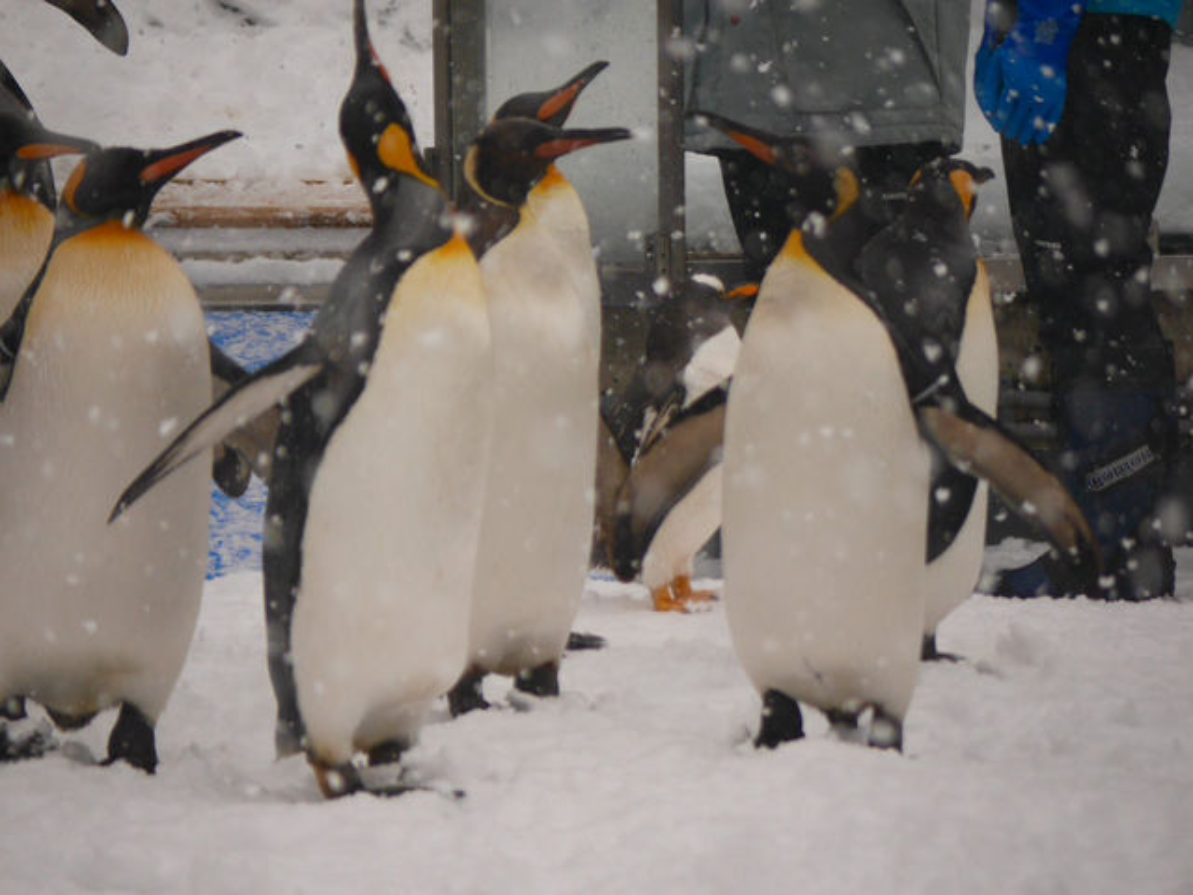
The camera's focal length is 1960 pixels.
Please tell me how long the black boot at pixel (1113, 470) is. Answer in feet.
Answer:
1.3 feet
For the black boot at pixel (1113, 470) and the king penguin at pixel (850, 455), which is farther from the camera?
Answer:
The black boot
